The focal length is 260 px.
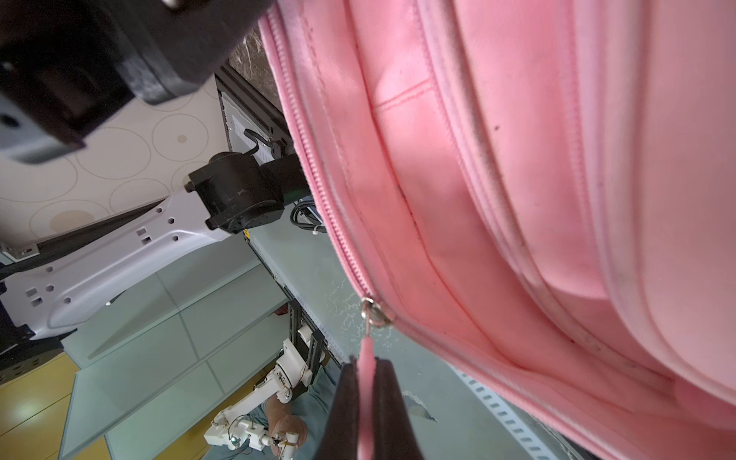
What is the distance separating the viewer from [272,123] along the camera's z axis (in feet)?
1.361

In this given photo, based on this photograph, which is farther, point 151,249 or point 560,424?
point 151,249

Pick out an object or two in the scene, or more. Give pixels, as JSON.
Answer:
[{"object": "small metal slider", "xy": [374, 313]}]

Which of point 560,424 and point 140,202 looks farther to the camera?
point 140,202

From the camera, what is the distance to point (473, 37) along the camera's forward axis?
0.069 m

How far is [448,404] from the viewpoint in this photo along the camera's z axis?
1.306 feet

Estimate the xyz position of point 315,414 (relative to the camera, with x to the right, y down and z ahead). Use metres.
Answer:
(-0.191, 0.655, 0.972)

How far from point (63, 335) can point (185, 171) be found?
426 millimetres

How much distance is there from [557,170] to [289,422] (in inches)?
40.39

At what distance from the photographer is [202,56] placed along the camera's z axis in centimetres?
7.0

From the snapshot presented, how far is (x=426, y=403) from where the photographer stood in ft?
1.474

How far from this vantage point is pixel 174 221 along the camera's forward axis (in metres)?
0.275

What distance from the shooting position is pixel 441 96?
0.271 ft

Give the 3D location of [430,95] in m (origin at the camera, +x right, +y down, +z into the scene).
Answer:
(0.022, -0.043, 0.089)

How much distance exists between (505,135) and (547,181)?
0.059 feet

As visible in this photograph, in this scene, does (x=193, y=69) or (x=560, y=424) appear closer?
(x=193, y=69)

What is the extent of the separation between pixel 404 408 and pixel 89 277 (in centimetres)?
32.4

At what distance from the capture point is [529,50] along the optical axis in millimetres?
63
